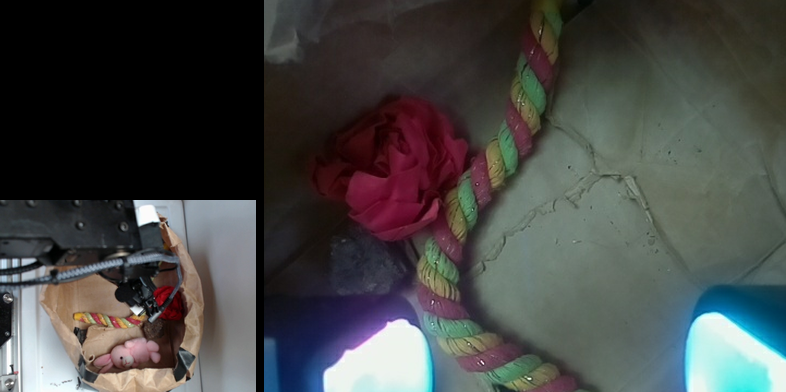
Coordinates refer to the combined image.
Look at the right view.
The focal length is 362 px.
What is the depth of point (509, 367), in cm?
14.4
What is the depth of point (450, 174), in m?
0.151
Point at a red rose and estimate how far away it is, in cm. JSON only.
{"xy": [388, 165], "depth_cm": 13.2}
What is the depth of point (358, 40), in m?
0.126
